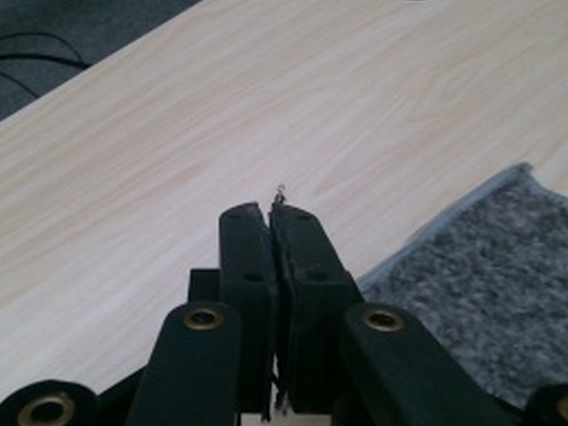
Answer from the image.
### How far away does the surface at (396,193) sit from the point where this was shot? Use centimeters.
26.8 cm

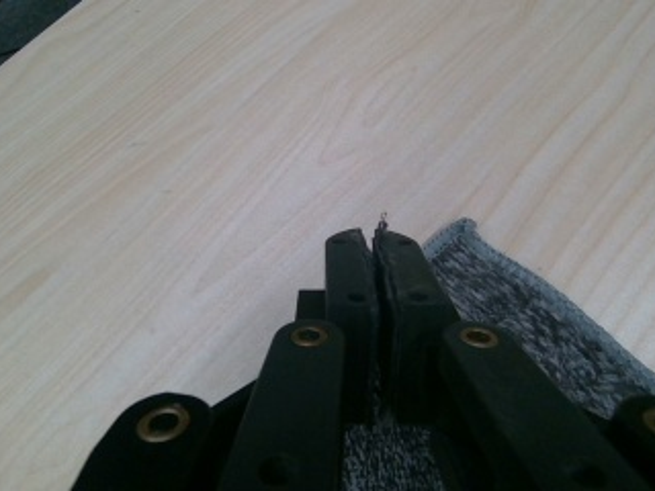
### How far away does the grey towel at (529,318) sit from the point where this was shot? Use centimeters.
15.2 cm

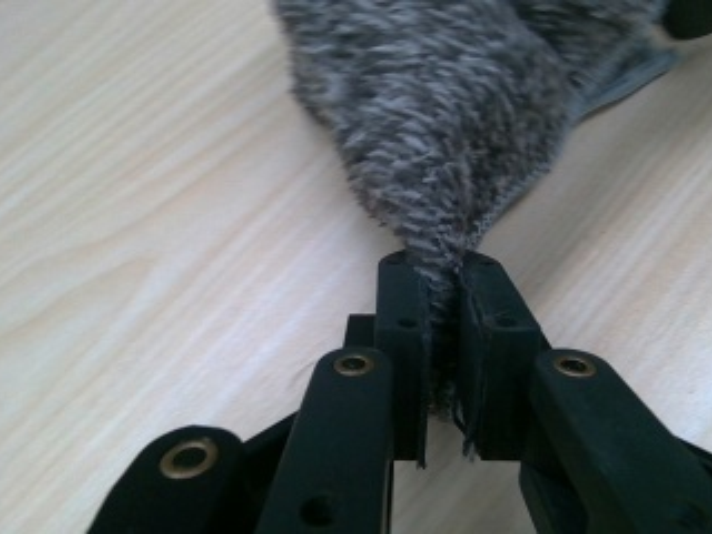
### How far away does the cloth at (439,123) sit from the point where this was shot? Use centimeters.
8.4 cm

